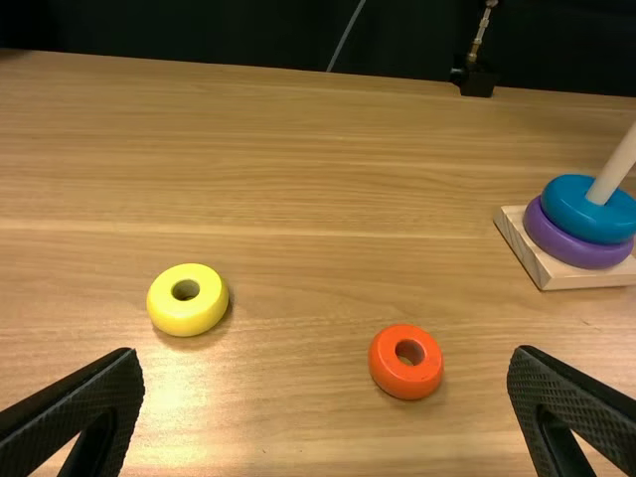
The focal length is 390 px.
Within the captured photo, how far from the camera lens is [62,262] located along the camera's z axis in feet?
0.872

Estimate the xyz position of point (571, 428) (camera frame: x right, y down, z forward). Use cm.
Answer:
(4.0, 3.1, 6.2)

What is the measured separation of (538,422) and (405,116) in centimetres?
46.1

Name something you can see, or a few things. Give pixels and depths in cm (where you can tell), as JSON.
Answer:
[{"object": "peg", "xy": [618, 164], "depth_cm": 25.8}, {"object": "purple ring", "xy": [566, 243]}, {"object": "blue ring", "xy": [576, 211]}]

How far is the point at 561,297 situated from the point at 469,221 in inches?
3.76

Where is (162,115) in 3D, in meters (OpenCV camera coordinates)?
(-0.177, -0.135, 0.430)

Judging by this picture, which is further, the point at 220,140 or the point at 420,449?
the point at 220,140

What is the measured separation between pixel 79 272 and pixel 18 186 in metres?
0.125

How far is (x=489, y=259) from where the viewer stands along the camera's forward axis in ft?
1.019

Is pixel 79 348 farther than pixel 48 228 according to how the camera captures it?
No

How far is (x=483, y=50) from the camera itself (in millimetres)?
658

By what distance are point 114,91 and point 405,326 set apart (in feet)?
1.438

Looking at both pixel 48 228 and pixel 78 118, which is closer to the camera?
pixel 48 228

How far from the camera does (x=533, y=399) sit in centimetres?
7.2

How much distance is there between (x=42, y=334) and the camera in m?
0.225

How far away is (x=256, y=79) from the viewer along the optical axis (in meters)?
0.525

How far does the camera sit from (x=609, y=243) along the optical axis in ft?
0.886

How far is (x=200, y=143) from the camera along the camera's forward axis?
1.295 feet
